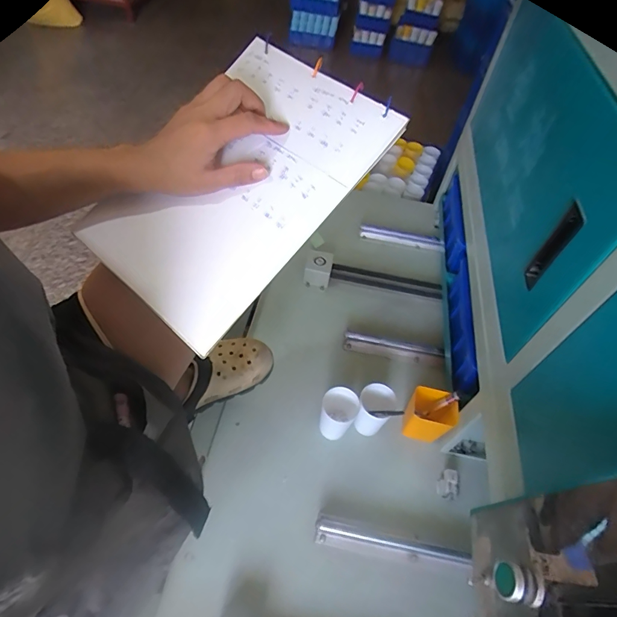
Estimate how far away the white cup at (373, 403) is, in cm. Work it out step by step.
Edge pixels: (372, 383), (372, 435)
Physical size ≈ 9.6 cm
Size in the image = 435 - 383 = 52 px
Focal length ≈ 390 px
Depth = focal length · physical size / size in the image = 390 · 9.6 / 52 = 72.0 cm
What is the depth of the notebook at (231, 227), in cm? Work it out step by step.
Edge pixels: (336, 79), (141, 300)
Physical size ≈ 28.6 cm
Size in the image = √((336 - 141)² + (300 - 79)²) = 295 px
Depth = focal length · physical size / size in the image = 390 · 28.6 / 295 = 37.8 cm
